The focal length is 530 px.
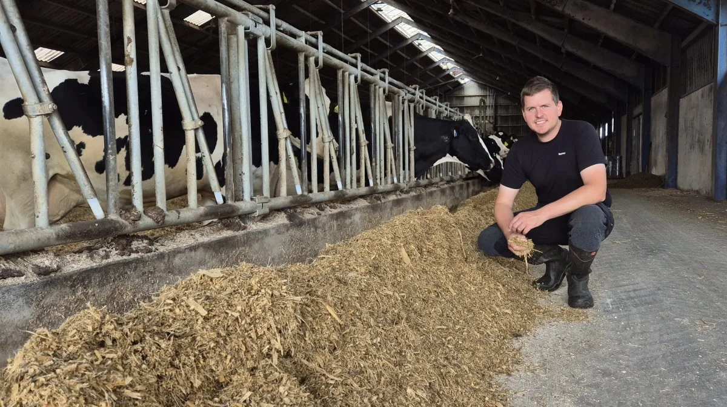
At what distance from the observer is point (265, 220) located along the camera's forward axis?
3.36 meters

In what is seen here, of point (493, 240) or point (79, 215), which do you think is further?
point (79, 215)

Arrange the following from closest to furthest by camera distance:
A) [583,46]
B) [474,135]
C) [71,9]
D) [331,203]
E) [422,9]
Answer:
1. [331,203]
2. [474,135]
3. [71,9]
4. [583,46]
5. [422,9]

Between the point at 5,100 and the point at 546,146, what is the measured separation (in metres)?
3.16

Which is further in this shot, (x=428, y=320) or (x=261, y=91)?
(x=261, y=91)

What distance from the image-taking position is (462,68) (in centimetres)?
2972

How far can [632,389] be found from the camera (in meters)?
2.02

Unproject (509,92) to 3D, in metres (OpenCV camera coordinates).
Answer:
(8.96, -6.77, 32.22)

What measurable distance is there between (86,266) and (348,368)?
103 centimetres

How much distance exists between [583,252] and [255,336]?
228 centimetres

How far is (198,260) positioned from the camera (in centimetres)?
256

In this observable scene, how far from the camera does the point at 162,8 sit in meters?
2.64

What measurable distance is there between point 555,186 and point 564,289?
692mm

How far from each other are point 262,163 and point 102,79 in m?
1.44

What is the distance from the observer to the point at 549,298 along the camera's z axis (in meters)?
3.34

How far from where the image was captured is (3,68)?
9.08ft

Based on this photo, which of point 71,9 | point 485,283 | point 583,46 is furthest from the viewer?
point 583,46

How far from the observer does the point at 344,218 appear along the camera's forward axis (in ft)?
14.4

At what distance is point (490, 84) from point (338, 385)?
108 ft

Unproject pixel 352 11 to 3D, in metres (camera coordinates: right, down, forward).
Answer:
(-0.34, -6.24, 17.08)

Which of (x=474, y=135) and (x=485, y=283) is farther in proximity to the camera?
(x=474, y=135)

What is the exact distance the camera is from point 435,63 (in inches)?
1097

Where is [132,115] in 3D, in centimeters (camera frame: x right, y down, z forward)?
(-104, -39, 236)
